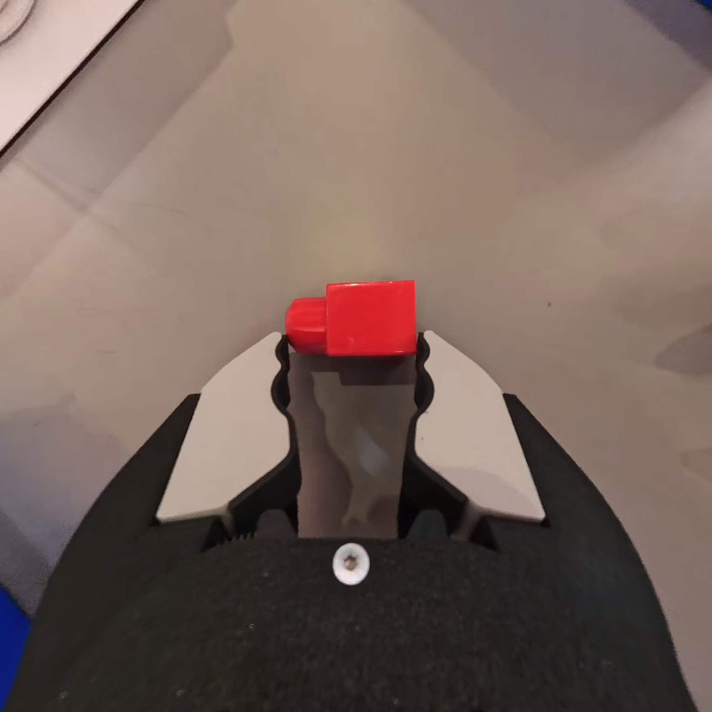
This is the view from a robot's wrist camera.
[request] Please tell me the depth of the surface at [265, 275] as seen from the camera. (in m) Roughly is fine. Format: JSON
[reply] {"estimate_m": 0.16}
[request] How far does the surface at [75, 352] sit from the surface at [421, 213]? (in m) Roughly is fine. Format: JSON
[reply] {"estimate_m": 0.21}
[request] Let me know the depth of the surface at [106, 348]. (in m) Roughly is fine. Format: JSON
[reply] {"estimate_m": 0.17}
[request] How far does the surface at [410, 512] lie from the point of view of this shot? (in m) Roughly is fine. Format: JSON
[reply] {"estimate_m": 0.15}
